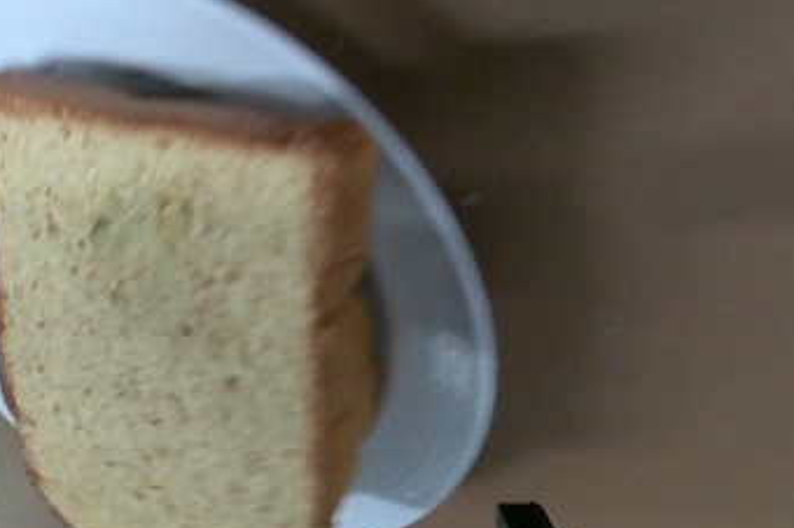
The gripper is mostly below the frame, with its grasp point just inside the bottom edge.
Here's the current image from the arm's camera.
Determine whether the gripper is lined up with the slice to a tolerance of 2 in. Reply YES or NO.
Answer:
YES
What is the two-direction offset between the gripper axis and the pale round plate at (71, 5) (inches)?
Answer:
left: 1.9 in, up: 3.9 in
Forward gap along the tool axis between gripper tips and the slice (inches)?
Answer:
2.4 in
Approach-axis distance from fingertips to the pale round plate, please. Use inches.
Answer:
3.5 in
